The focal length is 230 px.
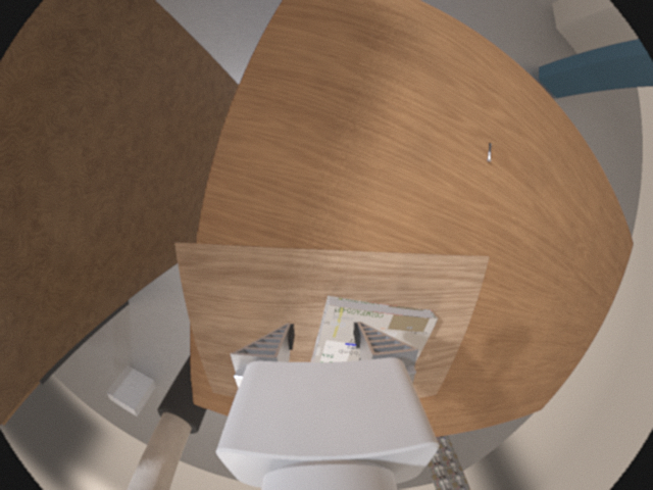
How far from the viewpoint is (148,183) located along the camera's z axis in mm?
429

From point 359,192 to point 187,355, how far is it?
5.767 ft

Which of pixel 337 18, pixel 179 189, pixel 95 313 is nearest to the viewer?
pixel 337 18

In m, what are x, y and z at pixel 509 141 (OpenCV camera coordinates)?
(0.209, -0.118, 0.189)

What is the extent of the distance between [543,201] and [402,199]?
216mm

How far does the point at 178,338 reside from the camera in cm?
129.6

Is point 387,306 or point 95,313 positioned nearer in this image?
point 387,306

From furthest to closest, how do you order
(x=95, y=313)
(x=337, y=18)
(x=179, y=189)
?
(x=179, y=189) > (x=95, y=313) > (x=337, y=18)

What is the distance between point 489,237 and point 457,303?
0.283 feet

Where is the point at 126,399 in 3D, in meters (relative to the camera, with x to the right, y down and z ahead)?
(-1.667, 1.285, 1.104)

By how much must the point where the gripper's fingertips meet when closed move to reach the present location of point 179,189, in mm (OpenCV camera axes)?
(-437, -223, 431)

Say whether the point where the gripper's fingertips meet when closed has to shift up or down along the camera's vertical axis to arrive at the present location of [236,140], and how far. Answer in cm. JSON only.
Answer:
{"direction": "up", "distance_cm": 15.3}

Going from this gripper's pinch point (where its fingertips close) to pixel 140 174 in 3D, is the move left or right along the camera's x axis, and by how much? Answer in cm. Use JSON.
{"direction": "left", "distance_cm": 41.5}

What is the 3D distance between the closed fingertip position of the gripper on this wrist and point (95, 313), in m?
0.535

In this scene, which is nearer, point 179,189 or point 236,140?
point 236,140

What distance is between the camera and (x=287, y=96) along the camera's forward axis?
17.7 cm

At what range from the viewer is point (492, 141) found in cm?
19.0

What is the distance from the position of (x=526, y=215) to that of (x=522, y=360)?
299 millimetres

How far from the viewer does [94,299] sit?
1.010 ft

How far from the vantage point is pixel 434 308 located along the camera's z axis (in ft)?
0.790

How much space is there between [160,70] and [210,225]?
0.420m

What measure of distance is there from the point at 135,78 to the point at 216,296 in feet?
1.417

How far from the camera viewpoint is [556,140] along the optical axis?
18.4 cm

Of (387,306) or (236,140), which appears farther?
(387,306)

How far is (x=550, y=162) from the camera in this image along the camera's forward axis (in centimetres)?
19.4

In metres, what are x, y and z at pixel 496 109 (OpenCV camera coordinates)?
(0.189, -0.150, 0.179)

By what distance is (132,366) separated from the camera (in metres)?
1.415
